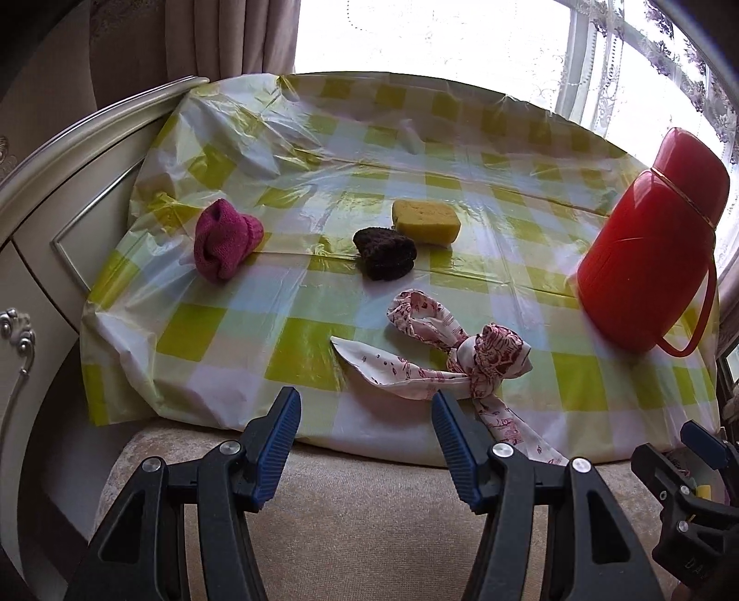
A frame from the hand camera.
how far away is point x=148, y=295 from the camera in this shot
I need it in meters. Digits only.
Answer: 0.205
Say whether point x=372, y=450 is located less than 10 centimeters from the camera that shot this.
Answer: no
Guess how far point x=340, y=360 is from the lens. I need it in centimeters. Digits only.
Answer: 19.7
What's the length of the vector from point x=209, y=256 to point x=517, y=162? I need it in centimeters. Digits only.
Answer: 55.3
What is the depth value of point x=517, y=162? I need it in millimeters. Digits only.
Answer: 441
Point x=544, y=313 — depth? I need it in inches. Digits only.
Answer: 9.1
